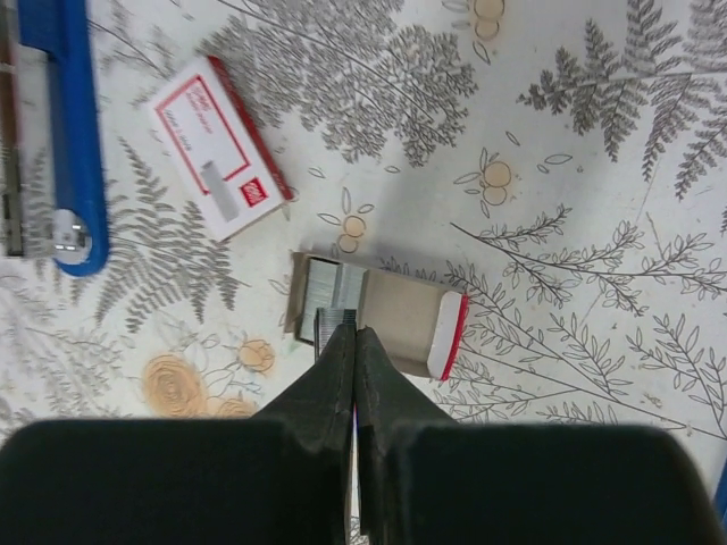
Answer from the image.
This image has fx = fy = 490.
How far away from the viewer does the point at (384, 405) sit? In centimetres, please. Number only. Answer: 8.5
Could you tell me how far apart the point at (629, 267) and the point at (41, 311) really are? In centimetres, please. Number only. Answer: 29.5
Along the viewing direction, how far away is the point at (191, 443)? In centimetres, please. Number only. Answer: 3.3
